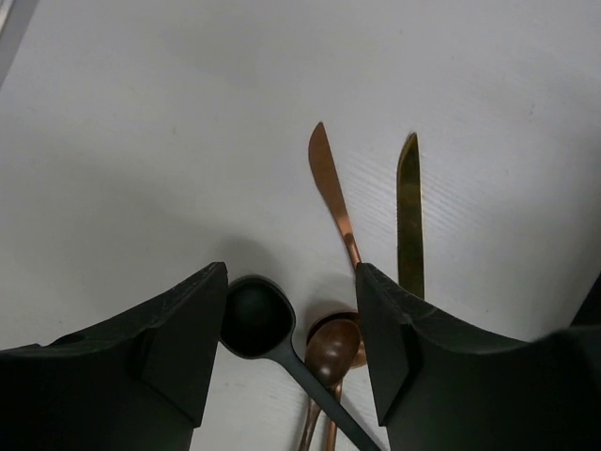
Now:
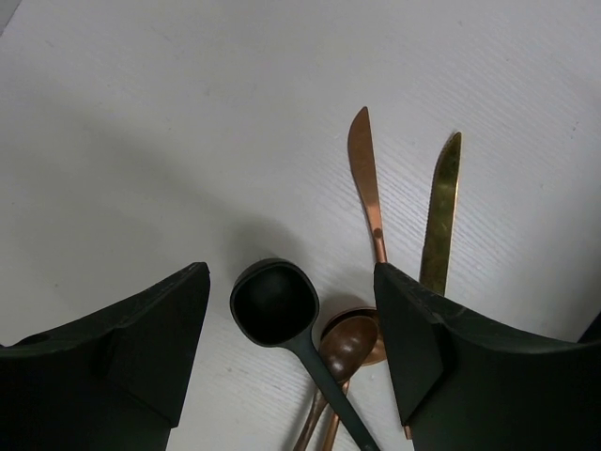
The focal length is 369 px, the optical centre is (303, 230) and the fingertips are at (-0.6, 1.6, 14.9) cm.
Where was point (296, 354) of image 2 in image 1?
[281, 363]
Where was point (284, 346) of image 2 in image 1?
[267, 357]
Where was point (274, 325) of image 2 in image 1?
[257, 338]
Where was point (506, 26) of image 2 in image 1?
[446, 27]
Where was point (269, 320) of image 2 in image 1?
[251, 334]
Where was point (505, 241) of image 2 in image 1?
[479, 231]
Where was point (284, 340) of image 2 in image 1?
[265, 352]
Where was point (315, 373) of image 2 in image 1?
[302, 380]
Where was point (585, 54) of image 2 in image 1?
[529, 40]
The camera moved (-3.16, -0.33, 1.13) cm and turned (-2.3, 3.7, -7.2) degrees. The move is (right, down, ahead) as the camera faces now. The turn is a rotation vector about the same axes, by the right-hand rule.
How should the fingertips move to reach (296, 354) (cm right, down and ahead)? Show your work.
Match in image 1: (281, 363)
Lens distortion: small
Without the rotation = (281, 363) rotated by (2.3, -3.7, 7.2) degrees = (242, 342)
Disparity in x = 242 - 296 = -54 px
Pixels from centre = 242 - 303 = -61 px
Depth = (focal length * move right - pixels from centre * move ahead) / disparity = (369 * (-3.16) - (-61) * 1.13) / (-54) = (-1166.04 - (-68.93)) / (-54) = -1097.11 / (-54) = 20.3 cm
Right of the camera = (x - centre x) * depth / focal length = (296 - 303) * 20.3 / 369 = -0.4 cm
Down from the camera = (y - centre y) * depth / focal length = (354 - 230) * 20.3 / 369 = 6.8 cm
From the fingertips = (right, down, depth) - fingertips = (-0.4, 6.8, 20.3) - (-0.6, 1.6, 14.9) = (0.2, 5.2, 5.4) cm
Is that point where the fingertips would close? no
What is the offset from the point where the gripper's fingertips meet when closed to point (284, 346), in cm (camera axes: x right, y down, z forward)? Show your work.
Match in image 1: (267, 357)
Lens distortion: small
Without the rotation = (267, 357) rotated by (2.3, -3.7, 7.2) degrees = (229, 335)
Disparity in x = 229 - 284 = -55 px
Pixels from centre = 229 - 303 = -74 px
Depth = (focal length * move right - pixels from centre * move ahead) / disparity = (369 * (-3.16) - (-74) * 1.13) / (-55) = (-1166.04 - (-83.62)) / (-55) = -1082.42 / (-55) = 19.7 cm
Right of the camera = (x - centre x) * depth / focal length = (284 - 303) * 19.7 / 369 = -1.0 cm
Down from the camera = (y - centre y) * depth / focal length = (346 - 230) * 19.7 / 369 = 6.2 cm
From the fingertips = (right, down, depth) - fingertips = (-1.0, 6.2, 19.7) - (-0.6, 1.6, 14.9) = (-0.4, 4.6, 4.8) cm
Is that point where the fingertips would close? no
